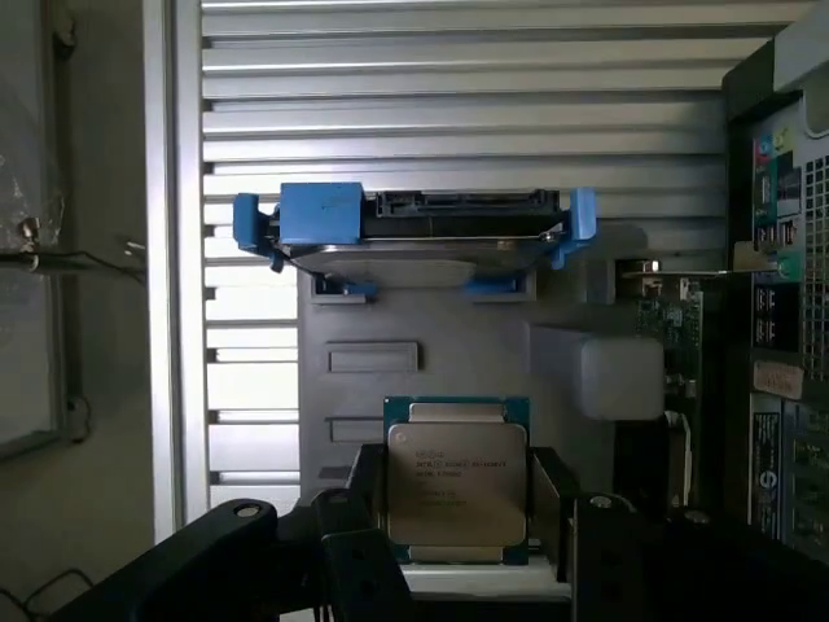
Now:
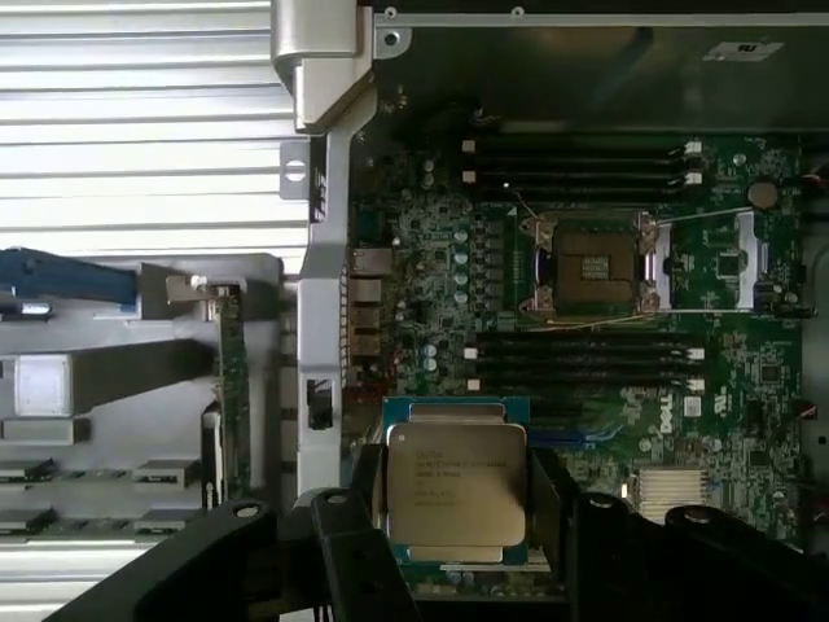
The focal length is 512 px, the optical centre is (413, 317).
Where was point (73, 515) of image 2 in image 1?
hidden
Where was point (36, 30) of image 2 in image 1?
out of view
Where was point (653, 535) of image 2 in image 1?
on the gripper
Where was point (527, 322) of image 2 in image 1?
out of view
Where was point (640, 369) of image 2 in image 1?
out of view
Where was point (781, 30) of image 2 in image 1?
out of view
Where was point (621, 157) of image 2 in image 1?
out of view
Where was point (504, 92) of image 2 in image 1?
out of view
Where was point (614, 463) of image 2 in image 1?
out of view
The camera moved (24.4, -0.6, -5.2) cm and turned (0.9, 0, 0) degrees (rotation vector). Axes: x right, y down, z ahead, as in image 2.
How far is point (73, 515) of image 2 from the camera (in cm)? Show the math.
Match in image 1: hidden, so can't triangulate
Depth by eye ≈ 36.7 cm
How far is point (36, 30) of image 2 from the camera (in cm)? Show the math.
Match in image 1: out of view, so can't triangulate
Depth by eye ≈ 37.6 cm
